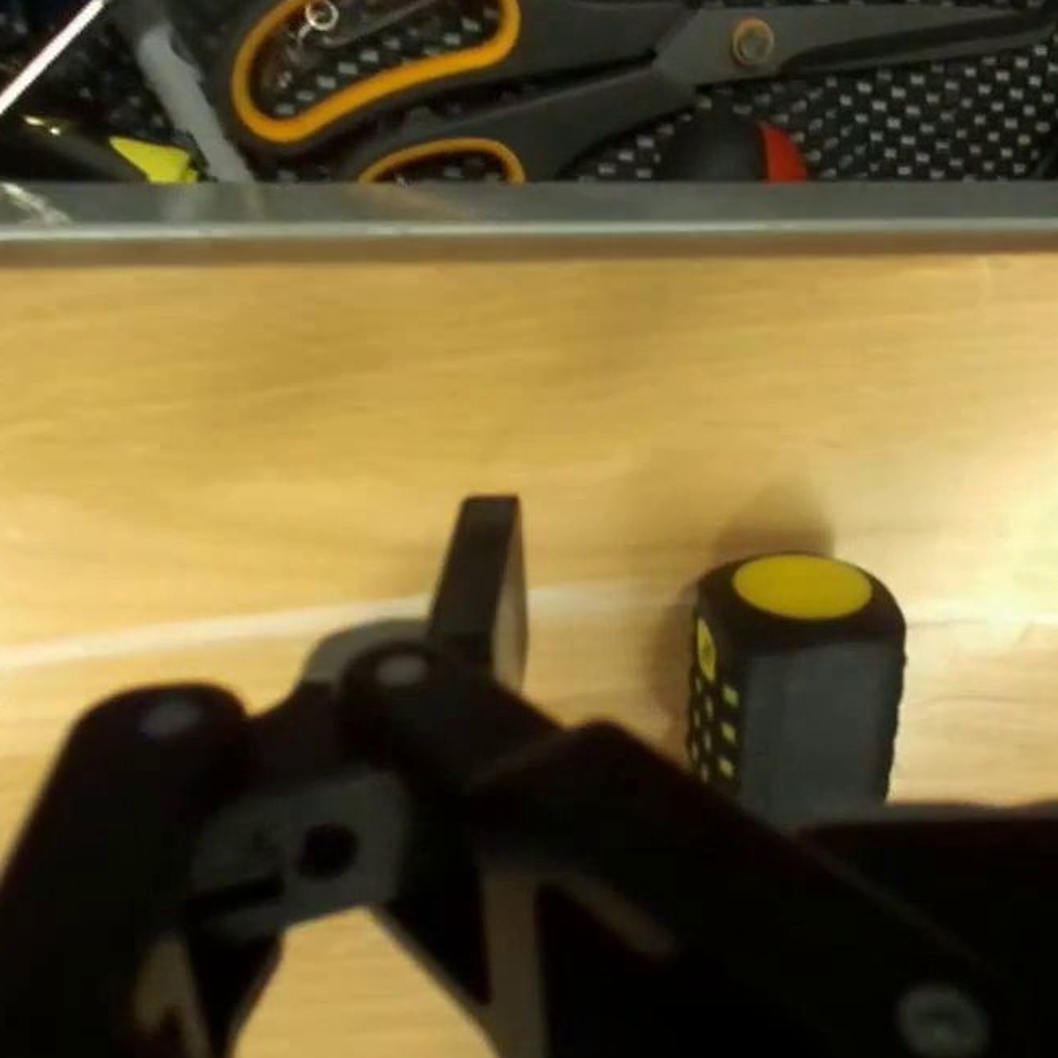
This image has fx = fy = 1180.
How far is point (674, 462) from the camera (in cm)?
18.3
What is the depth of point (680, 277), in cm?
17.4
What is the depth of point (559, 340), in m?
0.174
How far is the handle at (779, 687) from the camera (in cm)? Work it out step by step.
Actual size ≈ 3.3 cm
Opposite edges: (689, 680), (901, 697)
Size in the image = sqrt((901 - 689)^2 + (697 - 680)^2) = 213 px
Depth = focal length * actual size / size in the image = 1180 * 3.3 / 213 = 18.3 cm
